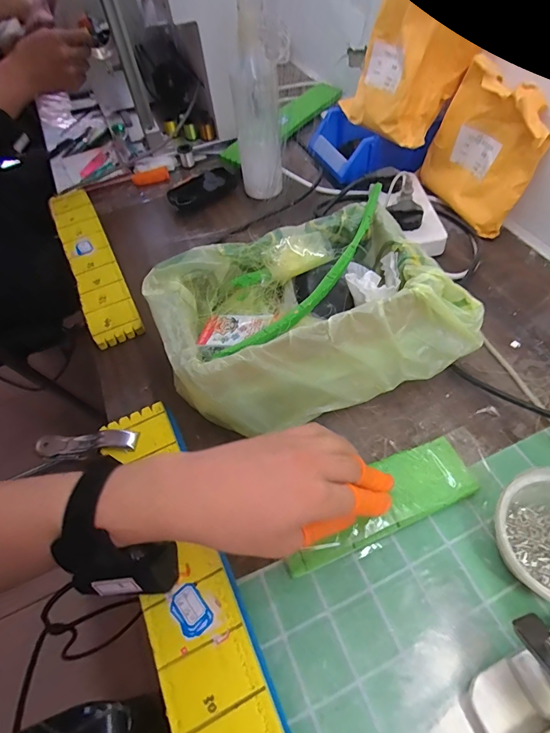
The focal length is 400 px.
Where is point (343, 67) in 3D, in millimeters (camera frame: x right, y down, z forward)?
(136, -594, 778)

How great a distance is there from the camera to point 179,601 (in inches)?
12.13

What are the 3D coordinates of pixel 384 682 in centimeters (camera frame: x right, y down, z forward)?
(7.9, 22.8, 28.8)

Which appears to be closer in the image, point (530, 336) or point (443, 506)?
point (443, 506)

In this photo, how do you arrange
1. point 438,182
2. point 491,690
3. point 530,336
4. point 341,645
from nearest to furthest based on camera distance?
1. point 491,690
2. point 341,645
3. point 530,336
4. point 438,182

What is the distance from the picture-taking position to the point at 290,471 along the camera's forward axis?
26.8cm

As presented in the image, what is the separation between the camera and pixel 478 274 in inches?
19.85

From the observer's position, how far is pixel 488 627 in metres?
0.298

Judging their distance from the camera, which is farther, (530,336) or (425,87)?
(425,87)

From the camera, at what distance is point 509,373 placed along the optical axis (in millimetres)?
423

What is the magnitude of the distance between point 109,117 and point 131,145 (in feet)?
0.411

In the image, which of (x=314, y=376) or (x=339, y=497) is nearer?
(x=339, y=497)

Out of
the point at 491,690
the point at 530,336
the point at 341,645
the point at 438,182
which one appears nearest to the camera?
the point at 491,690

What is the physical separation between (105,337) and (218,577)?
305 mm

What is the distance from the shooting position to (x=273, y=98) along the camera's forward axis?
508 millimetres

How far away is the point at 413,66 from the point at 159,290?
44.5cm

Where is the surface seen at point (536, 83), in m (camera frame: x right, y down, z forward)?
(0.310, -0.335, 0.453)

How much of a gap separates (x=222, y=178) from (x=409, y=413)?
1.574 ft

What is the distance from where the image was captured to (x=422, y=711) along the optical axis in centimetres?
27.6

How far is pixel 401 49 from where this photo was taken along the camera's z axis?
503 millimetres

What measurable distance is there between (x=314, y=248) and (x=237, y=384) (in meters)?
0.161

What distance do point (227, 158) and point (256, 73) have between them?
0.528ft

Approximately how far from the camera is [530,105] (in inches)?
17.01
